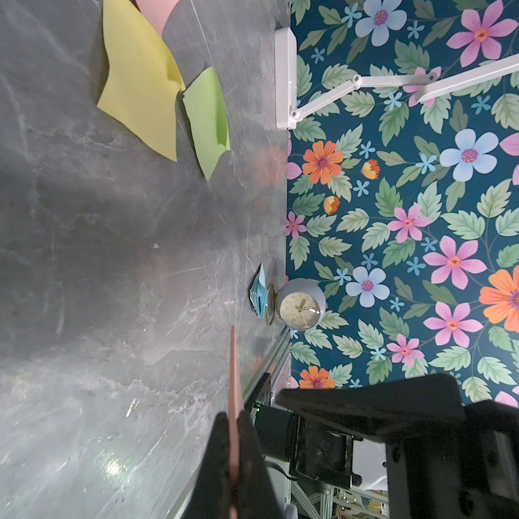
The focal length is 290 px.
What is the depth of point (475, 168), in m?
0.548
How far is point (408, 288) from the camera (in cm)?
62.7
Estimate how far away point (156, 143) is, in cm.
21.6
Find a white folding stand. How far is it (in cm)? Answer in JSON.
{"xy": [291, 114], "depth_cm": 51.1}
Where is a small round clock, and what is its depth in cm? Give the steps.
Position in the image: (299, 298)
Edge pixels: (283, 286), (318, 322)
Size in the image = sqrt((318 - 283)^2 + (322 - 286)^2) = 50 px
Actual size ≈ 8.5 cm
Depth = focal length * actual size / size in the image = 290 * 8.5 / 50 = 49.3 cm
